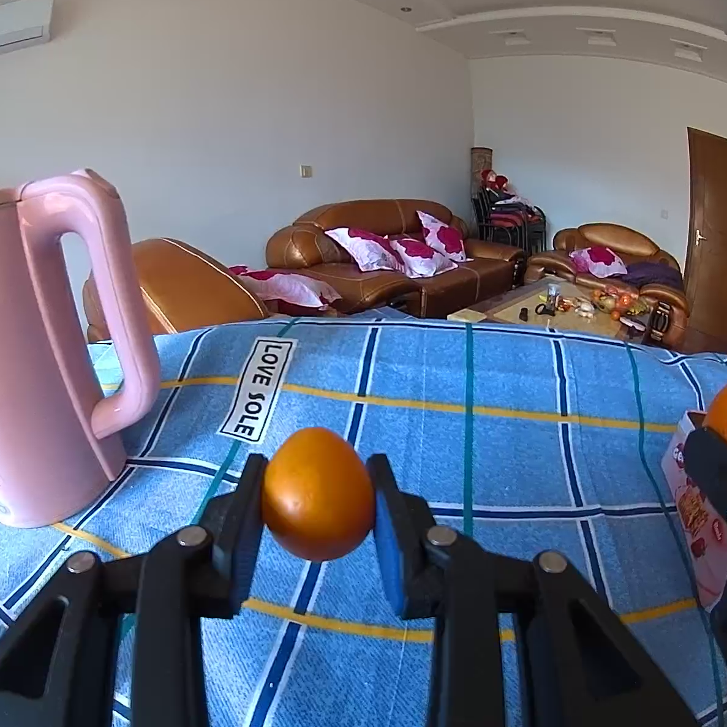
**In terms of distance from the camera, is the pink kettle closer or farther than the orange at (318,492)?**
Farther

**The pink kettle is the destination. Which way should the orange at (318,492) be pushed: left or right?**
Left

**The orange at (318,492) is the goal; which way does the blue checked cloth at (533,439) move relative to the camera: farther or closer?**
Closer

